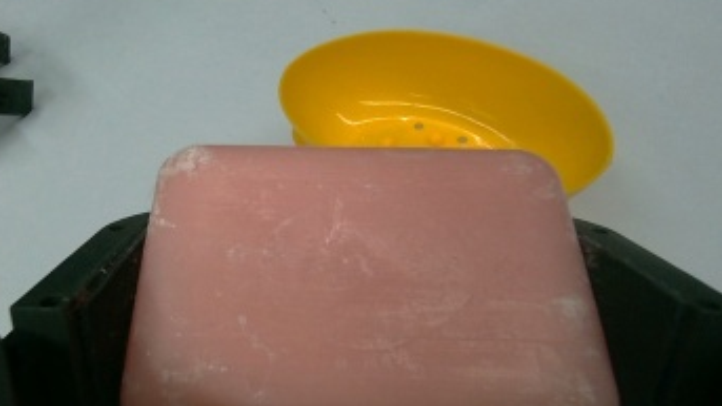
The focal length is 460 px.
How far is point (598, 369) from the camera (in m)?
0.07
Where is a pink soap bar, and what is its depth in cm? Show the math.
Pixel: (367, 318)
Edge pixels: (138, 296), (593, 301)
Apparent span = sqrt((593 - 138)**2 + (301 - 296)**2) = 455 px
True span ~ 7.4 cm
Depth = focal length * true span / apparent span = 460 * 7.4 / 455 = 7.5 cm
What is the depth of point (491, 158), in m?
0.08
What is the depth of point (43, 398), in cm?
6.5
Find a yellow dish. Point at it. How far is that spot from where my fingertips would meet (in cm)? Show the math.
Where the fingertips would meet: pixel (349, 247), depth ~ 11.2 cm
Yellow dish: pixel (386, 89), depth ~ 20.8 cm
Forward = object depth - fingertip depth = 20.8 - 11.2 = 9.6 cm
Right of the fingertips ~ 2.4 cm
Down from the fingertips ~ -6.6 cm
Total distance = sqrt(forward**2 + right**2 + down**2) = sqrt(9.6**2 + 2.4**2 + (-6.6)**2) = 11.9 cm
